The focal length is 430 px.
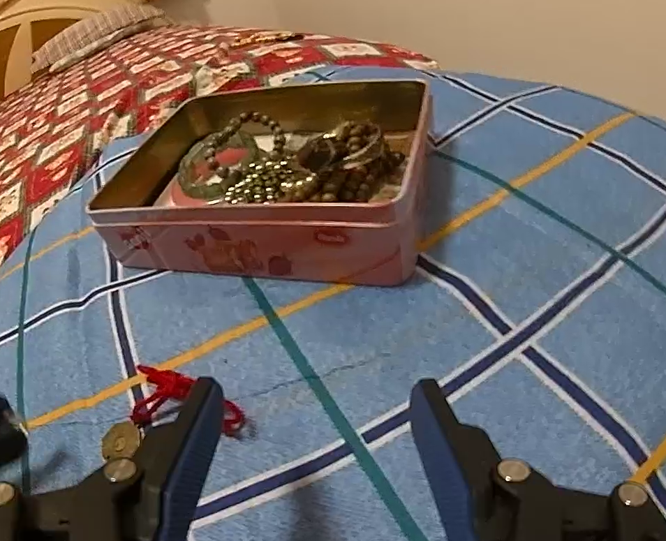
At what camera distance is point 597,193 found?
0.211 meters

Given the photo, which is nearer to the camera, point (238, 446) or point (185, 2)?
point (238, 446)

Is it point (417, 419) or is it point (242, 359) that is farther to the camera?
point (242, 359)

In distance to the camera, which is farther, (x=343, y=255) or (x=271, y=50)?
(x=271, y=50)

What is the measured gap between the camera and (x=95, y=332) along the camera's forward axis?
0.215 metres

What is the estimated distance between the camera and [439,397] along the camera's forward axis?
106 millimetres

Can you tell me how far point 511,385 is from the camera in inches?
5.96

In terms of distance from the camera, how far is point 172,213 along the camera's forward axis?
0.692ft

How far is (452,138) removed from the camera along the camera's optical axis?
285 mm

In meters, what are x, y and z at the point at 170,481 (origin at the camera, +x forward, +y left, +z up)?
(0.073, 0.032, -0.042)

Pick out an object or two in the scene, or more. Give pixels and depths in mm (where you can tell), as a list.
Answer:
- pink tin (268,243): 206 mm
- bronze coin (119,440): 166 mm
- red cord (163,394)

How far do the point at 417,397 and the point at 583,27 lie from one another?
1260 millimetres

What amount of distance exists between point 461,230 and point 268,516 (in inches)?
6.54

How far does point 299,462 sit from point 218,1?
97.54 inches

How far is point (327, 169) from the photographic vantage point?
9.66 inches

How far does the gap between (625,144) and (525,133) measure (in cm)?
7.4

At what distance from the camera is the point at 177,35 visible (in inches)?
43.53

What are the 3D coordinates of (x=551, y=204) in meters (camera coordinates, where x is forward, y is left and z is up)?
(0.215, -0.123, 0.037)
